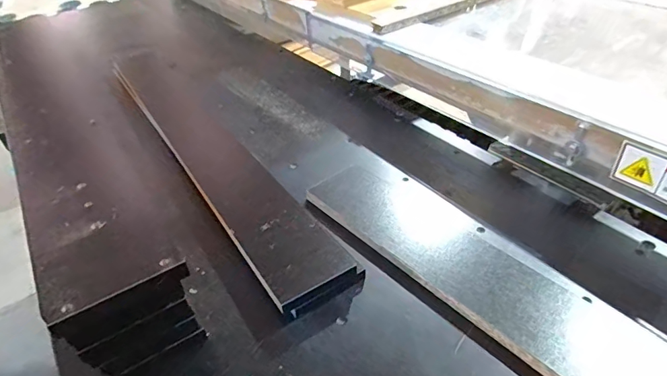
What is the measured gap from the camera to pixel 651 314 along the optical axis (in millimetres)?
483

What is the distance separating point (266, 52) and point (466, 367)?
87.3cm

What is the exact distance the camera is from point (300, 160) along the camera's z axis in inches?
25.77

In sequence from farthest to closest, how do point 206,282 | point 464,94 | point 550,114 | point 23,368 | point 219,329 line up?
1. point 23,368
2. point 464,94
3. point 550,114
4. point 206,282
5. point 219,329

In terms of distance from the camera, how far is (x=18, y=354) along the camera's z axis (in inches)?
55.15

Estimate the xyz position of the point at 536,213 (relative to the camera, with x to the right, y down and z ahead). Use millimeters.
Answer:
(276, 36, 592)

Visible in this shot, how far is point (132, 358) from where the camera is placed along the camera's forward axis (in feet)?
1.251

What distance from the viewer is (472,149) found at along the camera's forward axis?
2.200 feet

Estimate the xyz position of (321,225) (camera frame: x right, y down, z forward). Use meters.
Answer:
(-0.015, 0.044, 0.503)

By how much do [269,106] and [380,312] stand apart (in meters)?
0.483

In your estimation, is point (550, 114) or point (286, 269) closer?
point (286, 269)

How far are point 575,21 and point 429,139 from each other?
31.6cm

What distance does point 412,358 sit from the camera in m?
0.395

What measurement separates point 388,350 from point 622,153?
1.094ft

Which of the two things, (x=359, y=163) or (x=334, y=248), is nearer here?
(x=334, y=248)

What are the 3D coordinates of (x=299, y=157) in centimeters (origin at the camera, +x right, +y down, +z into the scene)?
(-5.4, -4.7, 66.2)

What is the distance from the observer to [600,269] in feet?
1.680

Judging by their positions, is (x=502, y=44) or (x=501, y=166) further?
(x=502, y=44)

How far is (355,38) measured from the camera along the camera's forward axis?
770 millimetres

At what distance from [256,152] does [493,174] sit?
1.178 ft

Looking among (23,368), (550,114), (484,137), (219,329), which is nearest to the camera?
(219,329)

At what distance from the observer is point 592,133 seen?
0.502m

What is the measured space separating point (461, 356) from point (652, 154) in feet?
0.954
